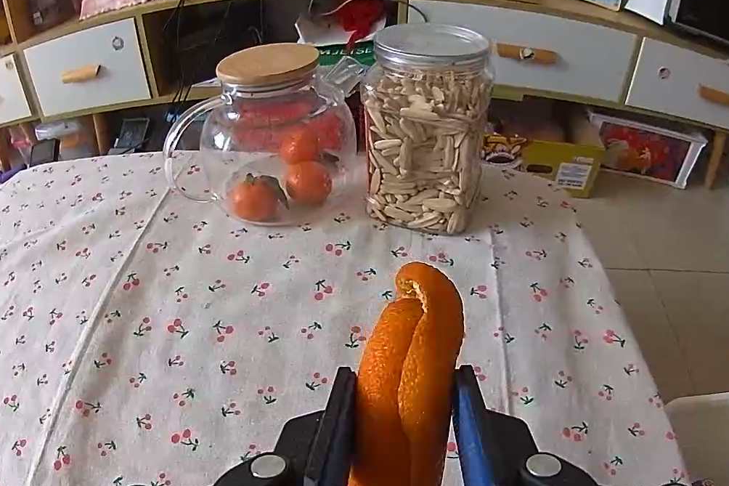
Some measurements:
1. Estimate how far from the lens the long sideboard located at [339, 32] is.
Around 81.4 cm.
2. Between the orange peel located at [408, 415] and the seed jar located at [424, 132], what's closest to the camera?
The orange peel is closer to the camera.
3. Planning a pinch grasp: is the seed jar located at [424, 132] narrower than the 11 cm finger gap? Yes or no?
yes
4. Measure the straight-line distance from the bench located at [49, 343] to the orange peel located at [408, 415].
Somewhere around 31.7 cm.
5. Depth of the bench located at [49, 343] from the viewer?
I'd say 26.1 cm.
